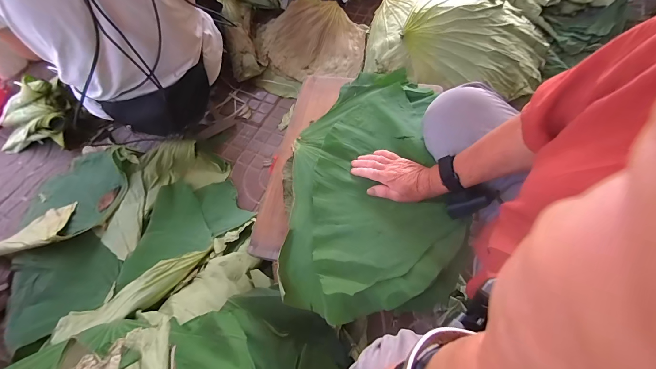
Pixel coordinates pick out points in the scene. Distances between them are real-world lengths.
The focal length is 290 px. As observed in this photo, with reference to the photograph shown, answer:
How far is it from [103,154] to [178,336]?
0.72m

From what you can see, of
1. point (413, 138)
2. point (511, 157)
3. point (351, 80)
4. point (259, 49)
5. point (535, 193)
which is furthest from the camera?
point (259, 49)

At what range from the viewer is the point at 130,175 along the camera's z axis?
840 millimetres

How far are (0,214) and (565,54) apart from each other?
196.1 centimetres

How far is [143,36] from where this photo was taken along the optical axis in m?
0.60

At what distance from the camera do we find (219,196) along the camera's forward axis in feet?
2.82

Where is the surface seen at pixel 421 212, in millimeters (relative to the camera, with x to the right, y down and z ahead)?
(166, 50, 517)

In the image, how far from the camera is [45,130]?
948 millimetres

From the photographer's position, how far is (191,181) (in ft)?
2.87

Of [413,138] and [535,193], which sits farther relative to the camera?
[413,138]

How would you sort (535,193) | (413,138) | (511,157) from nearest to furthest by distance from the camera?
(535,193)
(511,157)
(413,138)

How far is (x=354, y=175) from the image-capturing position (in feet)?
1.83

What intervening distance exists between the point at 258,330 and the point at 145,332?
168 millimetres

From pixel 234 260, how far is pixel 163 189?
0.35 m

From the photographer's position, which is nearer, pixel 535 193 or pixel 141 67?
pixel 535 193

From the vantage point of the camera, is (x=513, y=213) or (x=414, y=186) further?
(x=414, y=186)

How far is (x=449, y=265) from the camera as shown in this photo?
18.62 inches

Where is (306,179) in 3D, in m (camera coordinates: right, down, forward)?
(-0.040, -0.010, 0.551)

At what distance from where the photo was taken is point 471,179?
0.45m

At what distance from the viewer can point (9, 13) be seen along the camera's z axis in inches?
19.03

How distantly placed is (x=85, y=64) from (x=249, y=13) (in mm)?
809

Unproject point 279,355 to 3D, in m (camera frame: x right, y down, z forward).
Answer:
(-0.081, 0.284, 0.486)

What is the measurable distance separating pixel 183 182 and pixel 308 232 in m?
0.54
